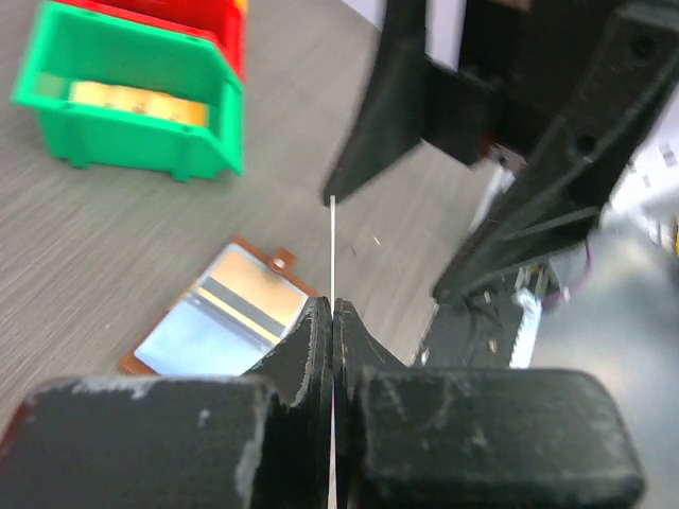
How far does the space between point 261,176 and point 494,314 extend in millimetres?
313

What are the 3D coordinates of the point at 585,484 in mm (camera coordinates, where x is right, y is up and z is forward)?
(17, -16, 29)

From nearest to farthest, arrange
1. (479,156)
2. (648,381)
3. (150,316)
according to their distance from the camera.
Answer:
(479,156) → (150,316) → (648,381)

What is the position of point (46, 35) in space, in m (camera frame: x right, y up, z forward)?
(-0.247, 0.185, 0.345)

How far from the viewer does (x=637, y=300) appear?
1.968 feet

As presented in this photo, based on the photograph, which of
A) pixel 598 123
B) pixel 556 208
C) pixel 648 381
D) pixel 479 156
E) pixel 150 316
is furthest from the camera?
pixel 648 381

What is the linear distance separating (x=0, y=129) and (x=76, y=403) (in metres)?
0.467

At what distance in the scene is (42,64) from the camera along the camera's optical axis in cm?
33.8

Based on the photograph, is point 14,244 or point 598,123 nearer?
point 598,123

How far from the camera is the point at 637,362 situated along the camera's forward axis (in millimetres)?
545

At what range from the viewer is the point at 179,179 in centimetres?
41.9

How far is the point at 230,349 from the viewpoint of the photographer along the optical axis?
1.178ft

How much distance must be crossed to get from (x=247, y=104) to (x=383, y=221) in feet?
0.702

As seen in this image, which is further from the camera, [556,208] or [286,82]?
[286,82]

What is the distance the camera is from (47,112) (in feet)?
1.082

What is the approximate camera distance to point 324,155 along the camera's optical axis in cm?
50.6

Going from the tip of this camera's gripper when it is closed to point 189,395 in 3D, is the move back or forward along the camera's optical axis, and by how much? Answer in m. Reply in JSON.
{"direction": "back", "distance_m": 0.116}

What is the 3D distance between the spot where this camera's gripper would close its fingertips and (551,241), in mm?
113

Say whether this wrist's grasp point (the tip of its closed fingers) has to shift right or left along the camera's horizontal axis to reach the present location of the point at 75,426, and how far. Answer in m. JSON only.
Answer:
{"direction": "left", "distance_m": 0.017}

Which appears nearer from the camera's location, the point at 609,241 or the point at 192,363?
the point at 192,363

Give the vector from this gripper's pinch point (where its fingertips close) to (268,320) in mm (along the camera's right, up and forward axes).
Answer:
(-62, -40, 233)

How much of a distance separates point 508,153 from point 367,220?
0.275 meters

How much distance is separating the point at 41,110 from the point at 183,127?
0.344ft

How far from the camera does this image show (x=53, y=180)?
1.226 ft

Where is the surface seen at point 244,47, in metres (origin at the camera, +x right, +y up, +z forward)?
(-0.125, 0.272, 0.536)

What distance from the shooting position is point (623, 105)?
13.5 centimetres

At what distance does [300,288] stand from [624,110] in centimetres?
31.9
